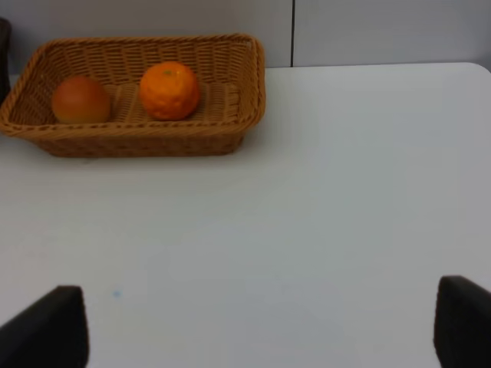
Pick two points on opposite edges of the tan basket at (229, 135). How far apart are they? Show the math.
Actual span ≈ 28.9 cm
Edge pixels: (6, 100), (264, 93)
Span in pixels = √((264 - 6)² + (100 - 93)²) = 258 px
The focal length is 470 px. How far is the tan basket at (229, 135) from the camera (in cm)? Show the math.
Distance = focal length × actual span / span in pixels = 470 × 28.9 / 258 = 52.6 cm
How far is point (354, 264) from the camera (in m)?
0.44
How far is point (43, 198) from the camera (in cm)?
51.3
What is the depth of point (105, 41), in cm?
60.6
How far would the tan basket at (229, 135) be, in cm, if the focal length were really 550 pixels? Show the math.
Distance = focal length × actual span / span in pixels = 550 × 28.9 / 258 = 61.6 cm
